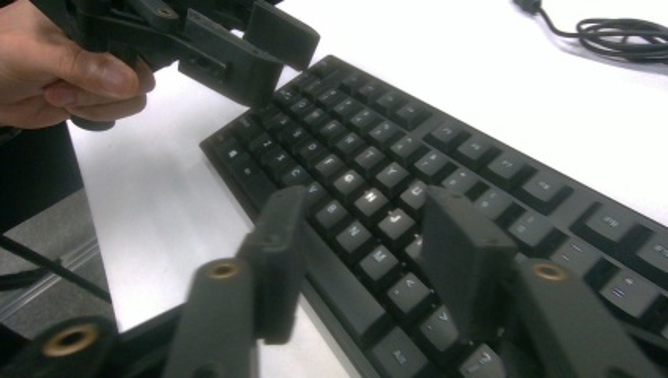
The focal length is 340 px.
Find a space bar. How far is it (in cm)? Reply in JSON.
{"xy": [355, 307], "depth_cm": 14.6}
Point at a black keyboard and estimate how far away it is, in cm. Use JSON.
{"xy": [347, 137], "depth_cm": 20.9}
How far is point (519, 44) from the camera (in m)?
0.259
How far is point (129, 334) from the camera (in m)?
0.061
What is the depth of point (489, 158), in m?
0.175
